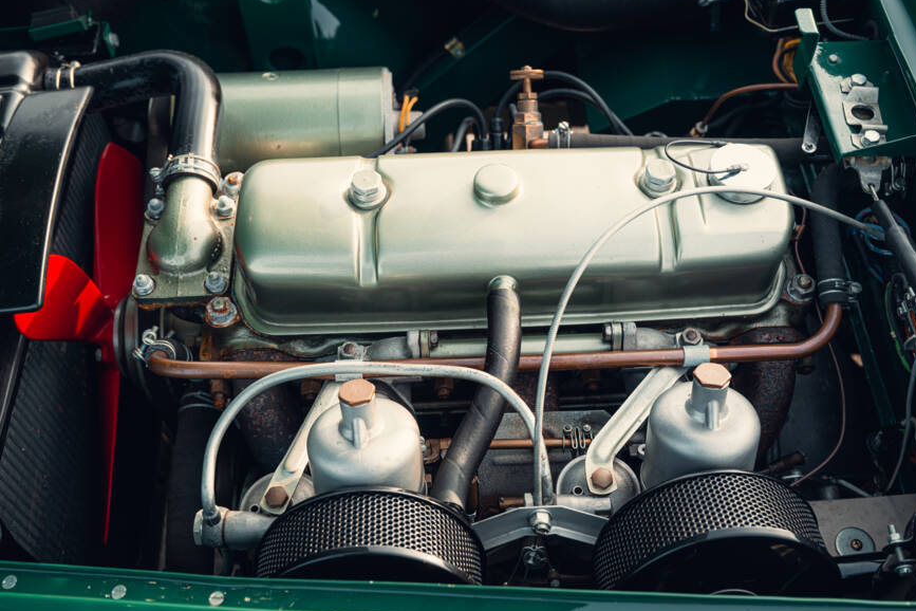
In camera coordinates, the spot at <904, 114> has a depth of 108 centimeters.
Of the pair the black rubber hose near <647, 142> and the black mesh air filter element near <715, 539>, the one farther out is the black rubber hose.
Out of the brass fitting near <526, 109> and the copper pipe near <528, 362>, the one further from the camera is the brass fitting.
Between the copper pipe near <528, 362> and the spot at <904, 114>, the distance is 37 centimeters.
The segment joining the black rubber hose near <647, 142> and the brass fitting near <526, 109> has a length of 13 centimeters.
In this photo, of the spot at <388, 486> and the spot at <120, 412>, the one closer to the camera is the spot at <388, 486>.
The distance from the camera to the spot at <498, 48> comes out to 147 centimeters.
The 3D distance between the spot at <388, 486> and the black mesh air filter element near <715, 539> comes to 22 centimeters.
